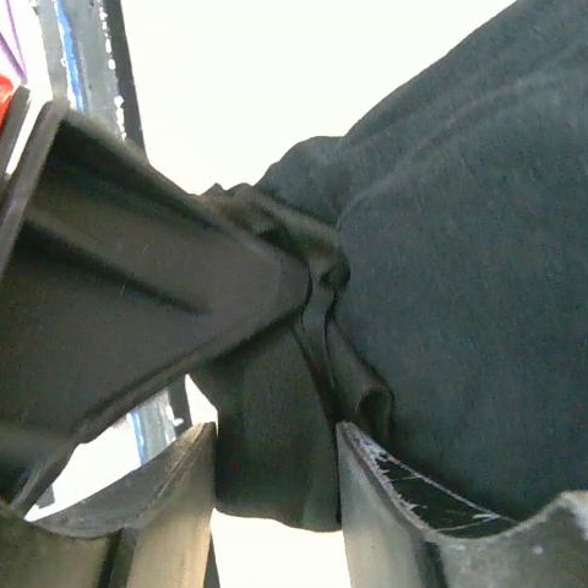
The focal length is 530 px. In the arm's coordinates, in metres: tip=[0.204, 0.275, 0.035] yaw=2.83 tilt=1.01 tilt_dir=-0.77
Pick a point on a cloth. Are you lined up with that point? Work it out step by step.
Cloth: pixel (548, 288)
Going straight down, the gripper lands at: (272, 431)
Gap right in the picture: about 0.059 m
Gap up in the picture: about 0.054 m
Picture right, in the arm's axes = (cos(yaw), sin(yaw)) = (cos(2.83), sin(2.83)) = (-0.952, 0.307)
Picture up, in the arm's axes = (-sin(yaw), cos(yaw)) = (-0.307, -0.952)
Move = gap right * picture right + gap up * picture up = 0.059 * (-0.952, 0.307) + 0.054 * (-0.307, -0.952) = (-0.073, -0.033) m
New position = tip + move = (0.204, 0.275) + (-0.073, -0.033) = (0.131, 0.242) m
Length of the move = sqrt((-0.073)^2 + (-0.033)^2) = 0.080 m
Lined up (within 0.02 m)? 0.080 >= 0.02, so no
